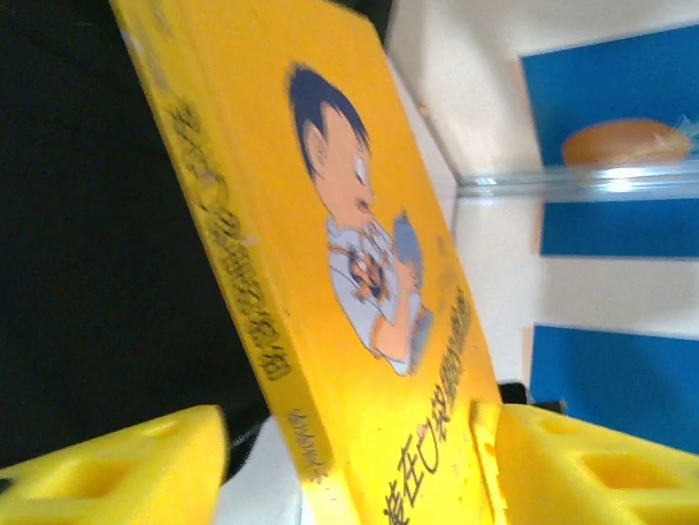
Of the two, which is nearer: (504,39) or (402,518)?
(402,518)

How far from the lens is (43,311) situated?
6.22 inches

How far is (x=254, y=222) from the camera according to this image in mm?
89

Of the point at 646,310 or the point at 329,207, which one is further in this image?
the point at 646,310

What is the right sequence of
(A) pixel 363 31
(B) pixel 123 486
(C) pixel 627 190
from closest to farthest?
(B) pixel 123 486
(A) pixel 363 31
(C) pixel 627 190

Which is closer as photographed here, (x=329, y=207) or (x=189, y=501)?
(x=189, y=501)

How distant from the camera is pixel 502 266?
2.410 feet

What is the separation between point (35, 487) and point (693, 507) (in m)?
0.089

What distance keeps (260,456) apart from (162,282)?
0.188 metres

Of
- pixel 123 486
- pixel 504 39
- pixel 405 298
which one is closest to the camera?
pixel 123 486

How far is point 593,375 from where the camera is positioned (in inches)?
24.68

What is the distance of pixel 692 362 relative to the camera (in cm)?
58.2

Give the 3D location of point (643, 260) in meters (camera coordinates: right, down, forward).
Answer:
(0.425, -0.002, 0.647)

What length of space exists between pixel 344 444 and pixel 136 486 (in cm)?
4.6

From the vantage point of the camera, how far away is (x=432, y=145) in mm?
643

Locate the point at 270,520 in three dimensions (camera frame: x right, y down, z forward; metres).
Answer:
(-0.060, 0.197, 0.343)

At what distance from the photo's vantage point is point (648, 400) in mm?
589

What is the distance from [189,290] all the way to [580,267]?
633 millimetres

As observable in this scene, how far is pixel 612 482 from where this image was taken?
0.072m

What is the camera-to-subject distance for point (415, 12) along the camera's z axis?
492 mm

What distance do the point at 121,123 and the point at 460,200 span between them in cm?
68.3

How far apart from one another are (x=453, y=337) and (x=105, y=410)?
0.465ft

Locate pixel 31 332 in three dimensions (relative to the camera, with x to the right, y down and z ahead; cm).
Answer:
(-10.9, 2.4, 15.4)
